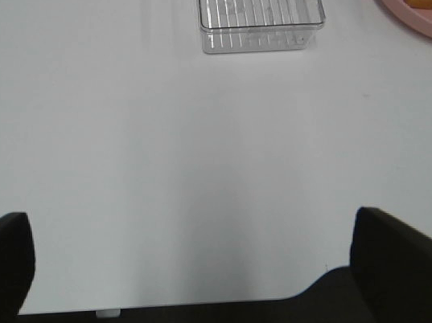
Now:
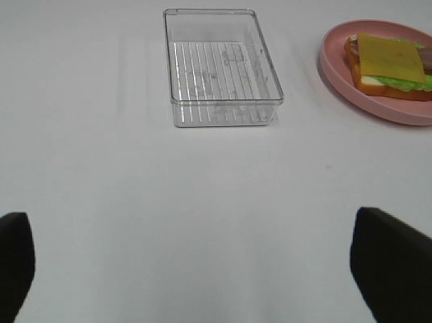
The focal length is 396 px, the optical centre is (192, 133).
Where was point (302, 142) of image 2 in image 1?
[340, 68]
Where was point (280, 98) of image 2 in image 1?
[320, 21]
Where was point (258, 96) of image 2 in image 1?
[295, 12]
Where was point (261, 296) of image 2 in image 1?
[290, 230]
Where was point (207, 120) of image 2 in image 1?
[239, 46]
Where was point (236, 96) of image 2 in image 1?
[270, 15]
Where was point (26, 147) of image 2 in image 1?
[52, 79]
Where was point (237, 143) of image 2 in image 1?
[270, 70]
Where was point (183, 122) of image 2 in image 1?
[212, 48]
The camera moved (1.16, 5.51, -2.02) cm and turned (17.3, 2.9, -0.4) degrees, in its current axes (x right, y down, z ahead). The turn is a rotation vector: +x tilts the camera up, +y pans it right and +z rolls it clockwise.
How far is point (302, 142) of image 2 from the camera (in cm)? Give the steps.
Match in image 1: (340, 68)
Lens distortion: small
Without the rotation = (340, 68) rotated by (-17.3, -2.9, 0.4) degrees = (317, 190)
Disparity in y = 190 − 142 = 48 px
Pixels from centre = 190 − 133 = 57 px
Depth = (focal length × move down − pixels from centre × move ahead) / disparity = (396 × 5.51 − 57 × (-2.02)) / 48 = (2181.96 − (-115.14)) / 48 = 2297.1 / 48 = 47.9 cm
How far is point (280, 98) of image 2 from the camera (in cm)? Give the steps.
Match in image 1: (320, 21)
Lens distortion: small
Without the rotation = (320, 21) rotated by (-17.3, -2.9, 0.4) degrees = (294, 145)
Disparity in y = 145 − 98 = 47 px
Pixels from centre = 145 − 133 = 12 px
Depth = (focal length × move down − pixels from centre × move ahead) / disparity = (396 × 5.51 − 12 × (-2.02)) / 47 = (2181.96 − (-24.24)) / 47 = 2206.2 / 47 = 46.9 cm
